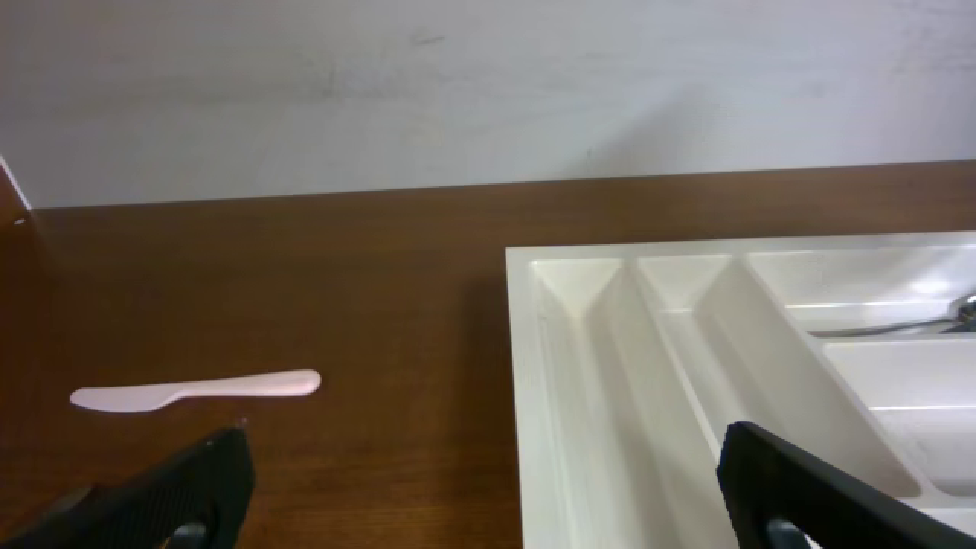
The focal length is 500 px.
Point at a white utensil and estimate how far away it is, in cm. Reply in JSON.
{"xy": [296, 382], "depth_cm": 34.0}
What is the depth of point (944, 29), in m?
0.548
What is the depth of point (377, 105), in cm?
56.5
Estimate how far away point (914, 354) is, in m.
0.288
